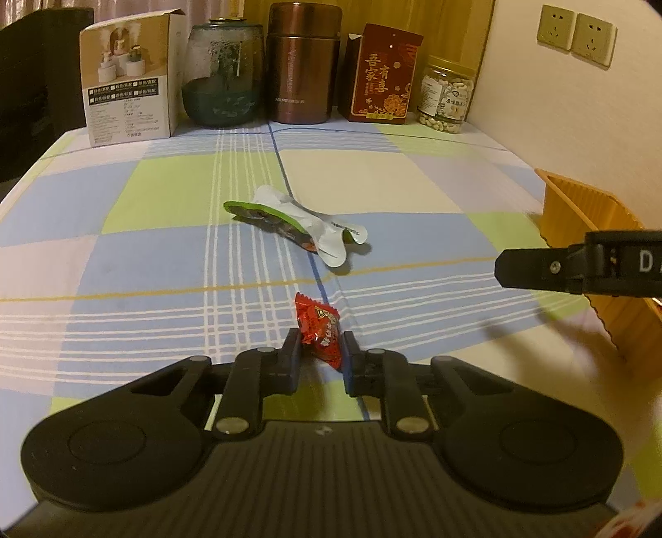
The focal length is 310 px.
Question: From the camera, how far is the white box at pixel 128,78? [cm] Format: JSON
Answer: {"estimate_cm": 29.0}

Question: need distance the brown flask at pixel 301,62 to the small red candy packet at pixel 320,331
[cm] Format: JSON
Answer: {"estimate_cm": 39.0}

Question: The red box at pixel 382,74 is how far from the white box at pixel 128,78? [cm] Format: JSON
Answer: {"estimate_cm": 37.4}

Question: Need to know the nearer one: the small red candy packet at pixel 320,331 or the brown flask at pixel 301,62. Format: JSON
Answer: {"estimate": "small red candy packet"}

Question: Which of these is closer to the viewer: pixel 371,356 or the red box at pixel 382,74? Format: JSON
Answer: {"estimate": "pixel 371,356"}

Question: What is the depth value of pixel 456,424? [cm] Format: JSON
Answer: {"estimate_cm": 5.7}

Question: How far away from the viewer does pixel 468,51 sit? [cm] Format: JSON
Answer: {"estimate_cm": 49.0}

